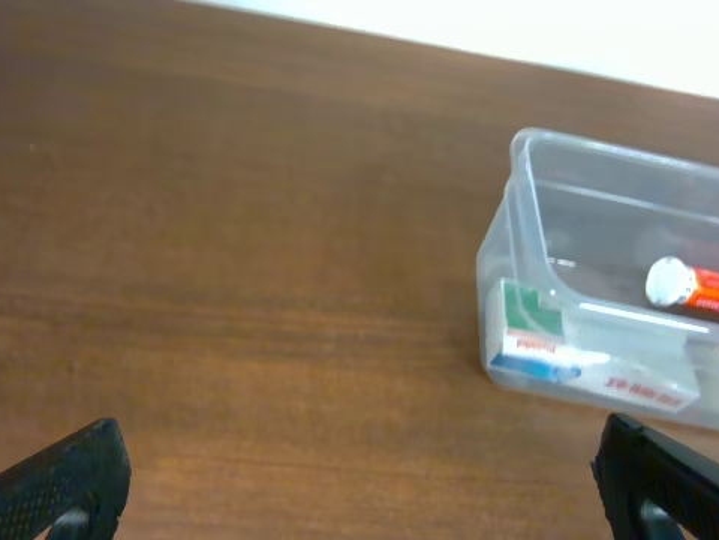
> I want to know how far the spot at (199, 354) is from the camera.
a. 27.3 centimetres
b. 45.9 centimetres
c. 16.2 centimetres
a. 27.3 centimetres
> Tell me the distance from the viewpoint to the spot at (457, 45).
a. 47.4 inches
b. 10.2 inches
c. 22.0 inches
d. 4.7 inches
c. 22.0 inches
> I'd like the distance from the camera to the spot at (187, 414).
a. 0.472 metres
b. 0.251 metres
b. 0.251 metres
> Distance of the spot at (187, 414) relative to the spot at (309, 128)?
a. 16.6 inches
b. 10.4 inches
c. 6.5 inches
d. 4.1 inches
b. 10.4 inches
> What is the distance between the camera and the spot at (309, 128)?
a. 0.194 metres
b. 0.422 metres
b. 0.422 metres
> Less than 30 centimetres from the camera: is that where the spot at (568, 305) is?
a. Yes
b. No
a. Yes
